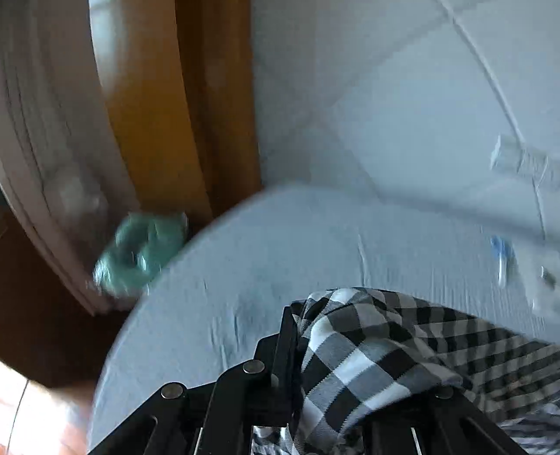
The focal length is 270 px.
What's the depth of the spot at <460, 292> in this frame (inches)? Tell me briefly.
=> Close to 16.4 in.
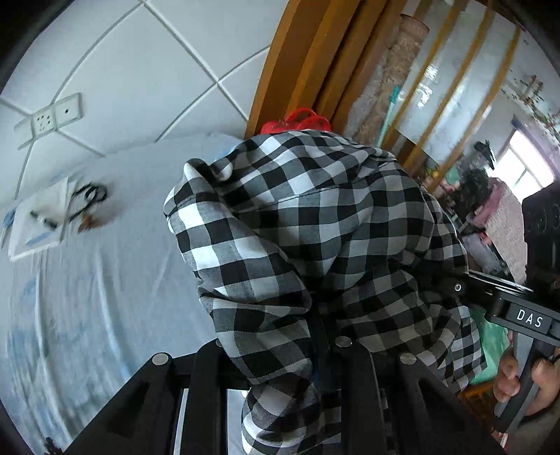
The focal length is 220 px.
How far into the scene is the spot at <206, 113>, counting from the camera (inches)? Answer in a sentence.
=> It's about 24.5 in away.
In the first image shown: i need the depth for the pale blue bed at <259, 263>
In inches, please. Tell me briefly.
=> Roughly 19.3 in from the viewpoint.
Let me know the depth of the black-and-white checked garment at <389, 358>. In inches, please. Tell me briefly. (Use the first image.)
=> Roughly 2.6 in from the viewpoint.
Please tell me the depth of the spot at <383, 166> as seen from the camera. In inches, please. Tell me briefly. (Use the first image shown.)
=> Maybe 27.6 in.
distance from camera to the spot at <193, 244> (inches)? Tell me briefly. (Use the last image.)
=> Roughly 3.9 in from the viewpoint.
